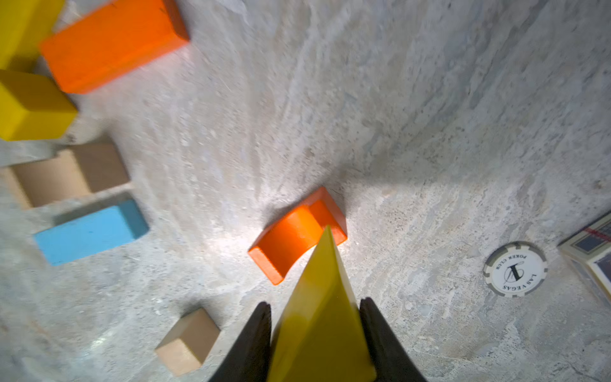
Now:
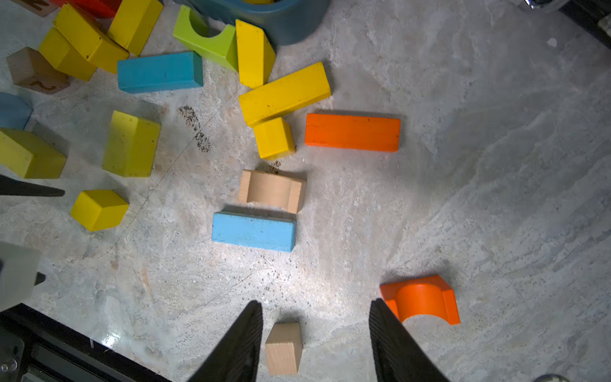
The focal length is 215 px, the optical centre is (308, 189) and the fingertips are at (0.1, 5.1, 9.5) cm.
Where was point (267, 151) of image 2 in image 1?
[6, 132]
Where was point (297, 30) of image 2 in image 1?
out of view
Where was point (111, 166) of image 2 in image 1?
out of view
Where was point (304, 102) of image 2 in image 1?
[24, 33]
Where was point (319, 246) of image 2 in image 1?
[175, 216]
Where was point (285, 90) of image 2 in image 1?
out of view
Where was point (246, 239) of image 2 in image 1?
[83, 247]
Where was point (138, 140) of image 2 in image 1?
out of view
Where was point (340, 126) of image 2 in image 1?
[85, 40]
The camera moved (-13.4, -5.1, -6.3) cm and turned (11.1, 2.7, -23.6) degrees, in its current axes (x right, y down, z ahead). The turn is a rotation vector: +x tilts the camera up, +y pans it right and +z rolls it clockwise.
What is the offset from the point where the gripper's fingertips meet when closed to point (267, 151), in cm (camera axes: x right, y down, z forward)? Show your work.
Same point in image 1: (6, 132)
Lens distortion: small
With the camera's turn undone = (6, 132) rotated by (-11.1, -2.7, 23.6) degrees = (42, 58)
Parallax in x = 42 - 267 = -225 px
Pixels from centre = 42 - 308 = -266 px
Depth = (focal length * move right - pixels from centre * move ahead) / parallax = (215 * (-13.4) - (-266) * (-6.3)) / (-225) = (-2881 - 1675.8) / (-225) = -4556.8 / (-225) = 20.3 cm
Right of the camera ~ -3.8 cm
Down from the camera ~ -3.4 cm
From the fingertips = (right, down, depth) - fingertips = (-3.8, -3.4, 20.3) - (0.1, 5.1, 9.5) = (-3.9, -8.5, 10.8) cm
Between the fingers? no
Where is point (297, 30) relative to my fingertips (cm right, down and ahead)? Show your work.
Same point in image 1: out of view, so can't triangulate
Estimated depth ~ 19.9 cm
Right of the camera ~ -1.0 cm
Down from the camera ~ -13.8 cm
From the fingertips = (right, down, depth) - fingertips = (-1.0, -13.8, 19.9) - (0.1, 5.1, 9.5) = (-1.1, -18.9, 10.4) cm
Between the fingers? no
